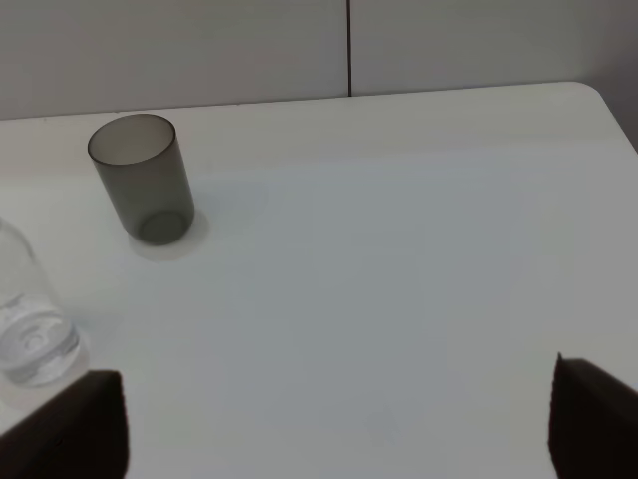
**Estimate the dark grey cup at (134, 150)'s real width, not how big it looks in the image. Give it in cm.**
6 cm or so.

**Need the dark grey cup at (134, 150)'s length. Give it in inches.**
Looks like 4 in.

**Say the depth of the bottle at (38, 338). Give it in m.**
That's 0.43 m.

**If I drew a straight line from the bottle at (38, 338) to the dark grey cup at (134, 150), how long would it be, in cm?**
Somewhere around 17 cm.

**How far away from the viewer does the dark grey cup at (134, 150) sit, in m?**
Its depth is about 0.50 m.

